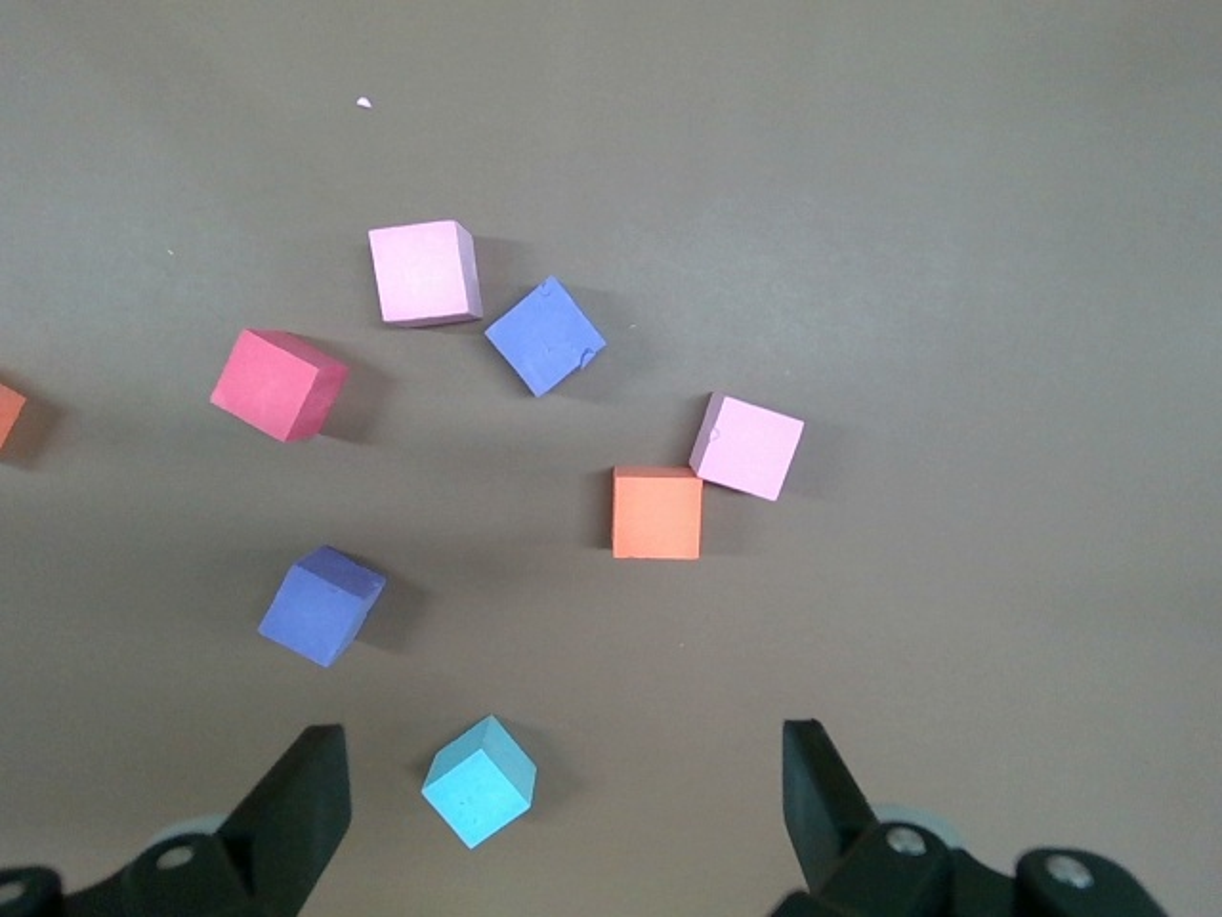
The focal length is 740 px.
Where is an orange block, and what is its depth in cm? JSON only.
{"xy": [659, 501], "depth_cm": 52.3}
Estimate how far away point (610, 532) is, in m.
0.588
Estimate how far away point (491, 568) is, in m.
0.592
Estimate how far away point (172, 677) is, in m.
0.603
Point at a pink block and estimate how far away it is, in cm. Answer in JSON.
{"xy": [277, 383], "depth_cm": 51.3}
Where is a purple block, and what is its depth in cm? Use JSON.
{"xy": [745, 449], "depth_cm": 51.8}
